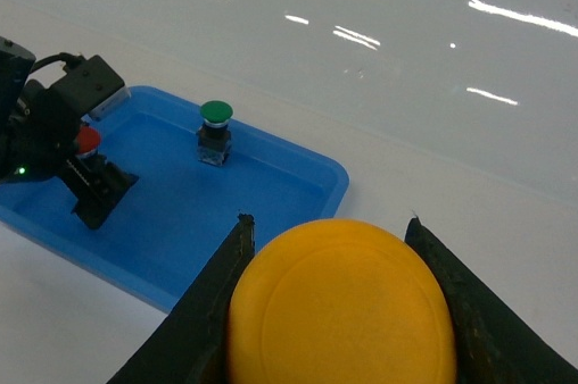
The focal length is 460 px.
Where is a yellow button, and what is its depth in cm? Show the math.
Position in the image: (339, 314)
Endpoints: (230, 307), (446, 307)
Size in the image = 446 - 230 = 216 px
Real size ~ 3.5 cm
Depth = focal length * real size / size in the image = 460 * 3.5 / 216 = 7.5 cm
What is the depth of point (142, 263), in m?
0.441
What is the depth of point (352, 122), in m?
0.689
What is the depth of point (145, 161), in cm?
55.0
